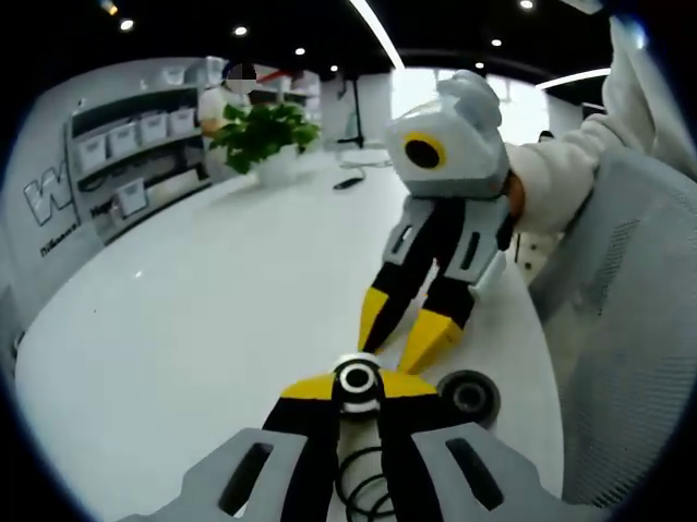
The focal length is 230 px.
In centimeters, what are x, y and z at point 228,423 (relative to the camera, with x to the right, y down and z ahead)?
(-7.9, 10.4, 10.8)

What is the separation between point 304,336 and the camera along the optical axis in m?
0.174

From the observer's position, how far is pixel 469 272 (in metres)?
0.118

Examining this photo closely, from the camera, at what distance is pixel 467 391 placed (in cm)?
10.1

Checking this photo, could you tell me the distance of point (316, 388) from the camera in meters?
0.092

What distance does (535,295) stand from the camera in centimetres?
18.6

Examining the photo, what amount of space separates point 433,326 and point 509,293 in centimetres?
13.4

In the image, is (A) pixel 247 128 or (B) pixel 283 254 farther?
(A) pixel 247 128

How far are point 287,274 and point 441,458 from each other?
0.764 feet

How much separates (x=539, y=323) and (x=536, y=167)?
138 mm

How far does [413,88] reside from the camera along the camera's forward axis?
12.651 ft

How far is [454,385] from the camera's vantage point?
4.19 inches

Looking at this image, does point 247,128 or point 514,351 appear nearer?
point 514,351

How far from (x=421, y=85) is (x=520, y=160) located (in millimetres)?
5359

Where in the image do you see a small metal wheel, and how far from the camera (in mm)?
(357,377), 122 mm

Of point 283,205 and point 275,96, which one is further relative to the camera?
point 275,96

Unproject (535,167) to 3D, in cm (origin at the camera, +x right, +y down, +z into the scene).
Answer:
(16.1, -8.4, 14.1)

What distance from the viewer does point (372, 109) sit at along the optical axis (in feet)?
14.264
